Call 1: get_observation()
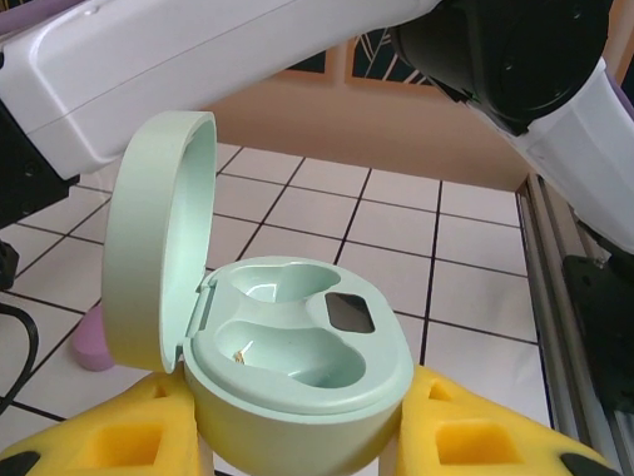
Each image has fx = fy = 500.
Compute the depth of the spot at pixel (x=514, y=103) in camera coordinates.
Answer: 9.0 inches
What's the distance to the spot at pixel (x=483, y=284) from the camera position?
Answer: 20.6 inches
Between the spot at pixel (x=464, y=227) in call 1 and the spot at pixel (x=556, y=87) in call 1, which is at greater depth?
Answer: the spot at pixel (x=464, y=227) in call 1
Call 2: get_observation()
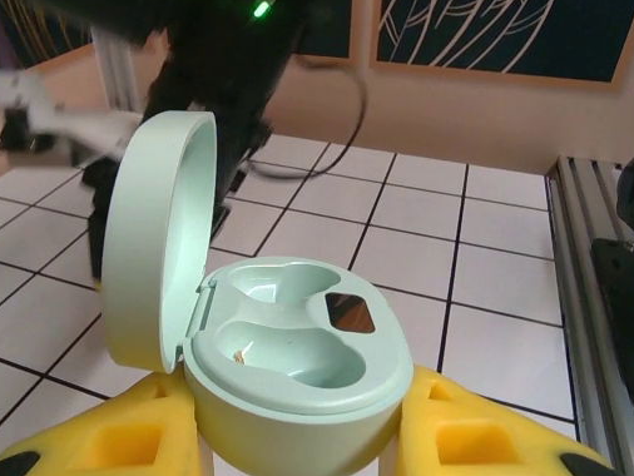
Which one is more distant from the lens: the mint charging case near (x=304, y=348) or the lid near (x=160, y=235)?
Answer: the mint charging case
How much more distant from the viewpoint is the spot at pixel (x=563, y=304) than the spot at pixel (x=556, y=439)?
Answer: 16.3 inches
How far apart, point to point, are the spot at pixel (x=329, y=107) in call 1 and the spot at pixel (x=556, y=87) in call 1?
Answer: 21.7 inches
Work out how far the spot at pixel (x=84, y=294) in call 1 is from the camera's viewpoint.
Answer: 18.3 inches
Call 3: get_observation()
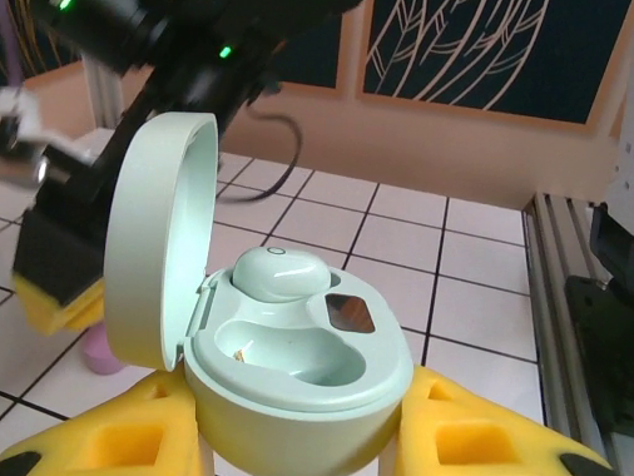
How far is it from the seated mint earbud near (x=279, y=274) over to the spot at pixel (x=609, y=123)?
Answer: 28.3 inches
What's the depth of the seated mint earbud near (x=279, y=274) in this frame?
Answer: 4.0 inches
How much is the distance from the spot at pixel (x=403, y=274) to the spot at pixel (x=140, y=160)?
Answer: 20.0 inches
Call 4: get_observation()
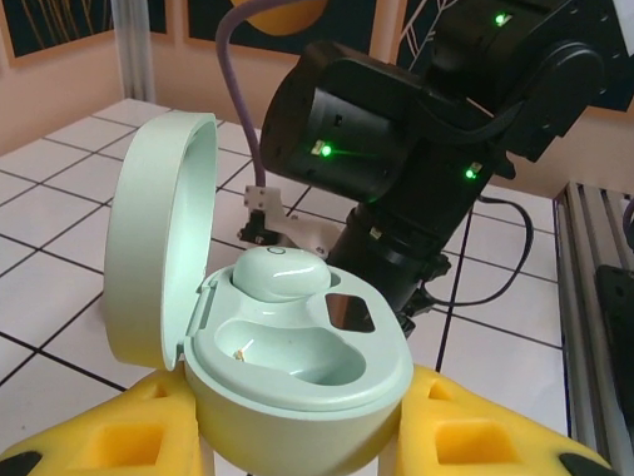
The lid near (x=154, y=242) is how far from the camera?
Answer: 2.7 inches
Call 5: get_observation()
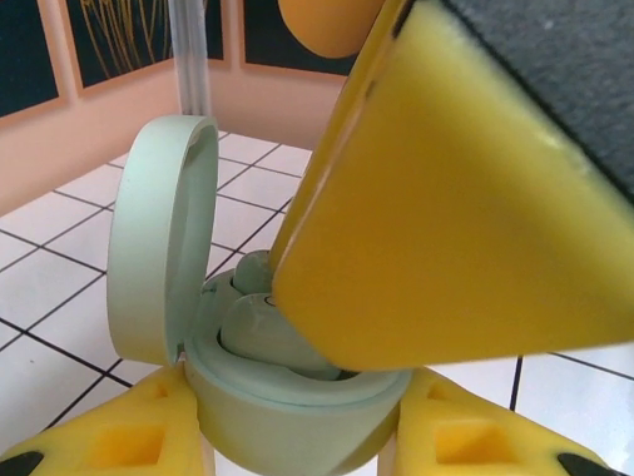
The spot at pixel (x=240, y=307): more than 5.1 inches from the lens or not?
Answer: nope
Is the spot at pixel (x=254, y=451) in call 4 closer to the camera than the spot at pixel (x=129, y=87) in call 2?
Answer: yep
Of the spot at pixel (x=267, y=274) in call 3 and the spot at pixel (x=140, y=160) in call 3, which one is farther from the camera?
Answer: the spot at pixel (x=267, y=274) in call 3
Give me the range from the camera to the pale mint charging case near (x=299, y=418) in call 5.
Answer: 2.7 inches
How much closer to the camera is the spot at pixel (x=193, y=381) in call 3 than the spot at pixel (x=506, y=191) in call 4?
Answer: 24.0 inches
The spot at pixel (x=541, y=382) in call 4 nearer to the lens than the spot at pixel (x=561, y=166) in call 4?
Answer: yep
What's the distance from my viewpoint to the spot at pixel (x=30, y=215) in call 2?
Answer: 22.5 inches
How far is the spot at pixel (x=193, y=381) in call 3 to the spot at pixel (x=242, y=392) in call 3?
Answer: 0.4 inches
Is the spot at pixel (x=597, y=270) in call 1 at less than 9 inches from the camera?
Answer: nope
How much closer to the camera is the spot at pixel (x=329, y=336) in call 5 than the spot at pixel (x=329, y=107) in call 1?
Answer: 27.5 inches
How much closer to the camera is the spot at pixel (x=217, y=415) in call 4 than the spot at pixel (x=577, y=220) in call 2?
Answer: 20.5 inches
